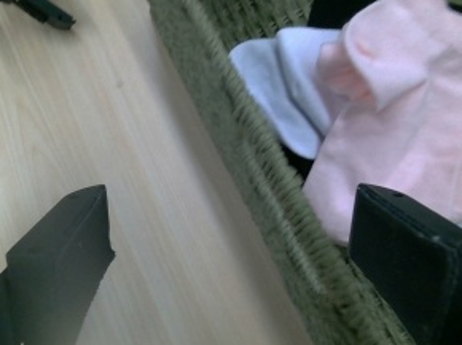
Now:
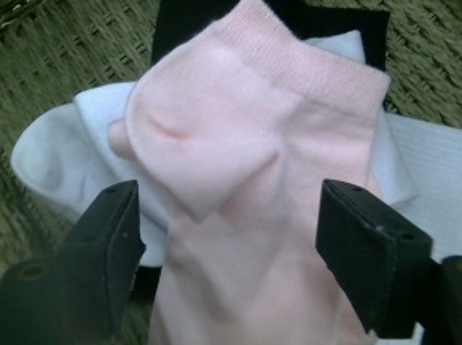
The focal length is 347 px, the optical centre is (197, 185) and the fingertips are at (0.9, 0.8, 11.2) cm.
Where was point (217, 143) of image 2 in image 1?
[391, 66]
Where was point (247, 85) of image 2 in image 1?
[413, 33]
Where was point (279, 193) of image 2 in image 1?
[420, 108]
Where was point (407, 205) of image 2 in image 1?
out of view
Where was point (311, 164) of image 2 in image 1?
[441, 94]
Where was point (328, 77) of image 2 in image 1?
out of view
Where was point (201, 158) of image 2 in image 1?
[381, 73]
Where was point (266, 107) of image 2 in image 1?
[422, 49]
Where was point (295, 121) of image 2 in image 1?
[437, 63]
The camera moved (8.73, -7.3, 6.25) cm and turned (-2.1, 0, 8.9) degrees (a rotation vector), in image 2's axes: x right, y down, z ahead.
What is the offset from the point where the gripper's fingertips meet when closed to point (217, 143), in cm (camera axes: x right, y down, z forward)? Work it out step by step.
In image 1: (391, 66)
Lens distortion: small
With the camera's turn undone = (391, 66) rotated by (2.1, 0, -8.9) degrees = (372, 22)
Shift in x = 372 - 217 = 155 px
Pixels from centre = 372 - 197 = 175 px
Depth = (focal length * move right - pixels from centre * move ahead) / shift = (347 * 8.73 - 175 * 6.25) / 155 = (3029.31 - 1093.75) / 155 = 1935.56 / 155 = 12.5 cm
Right of the camera = (x - centre x) * depth / focal length = (217 - 197) * 12.5 / 347 = 0.7 cm
Down from the camera = (y - centre y) * depth / focal length = (143 - 185) * 12.5 / 347 = -1.5 cm
From the fingertips = (right, down, depth) - fingertips = (0.7, -1.5, 12.5) - (0.9, 0.8, 11.2) = (-0.2, -2.3, 1.3) cm
Is that point where the fingertips would close? no
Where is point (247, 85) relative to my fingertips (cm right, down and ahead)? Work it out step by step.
In image 1: (413, 33)
Lens distortion: small
With the camera's turn undone = (413, 33) rotated by (2.1, 0, -8.9) degrees = (389, -15)
Shift in x = 389 - 247 = 142 px
Pixels from centre = 389 - 197 = 192 px
Depth = (focal length * move right - pixels from centre * move ahead) / shift = (347 * 8.73 - 192 * 6.25) / 142 = (3029.31 - 1200) / 142 = 1829.31 / 142 = 12.9 cm
Right of the camera = (x - centre x) * depth / focal length = (247 - 197) * 12.9 / 347 = 1.9 cm
Down from the camera = (y - centre y) * depth / focal length = (85 - 185) * 12.9 / 347 = -3.7 cm
From the fingertips = (right, down, depth) - fingertips = (1.9, -3.7, 12.9) - (0.9, 0.8, 11.2) = (1.0, -4.5, 1.7) cm
Is that point where the fingertips would close? no
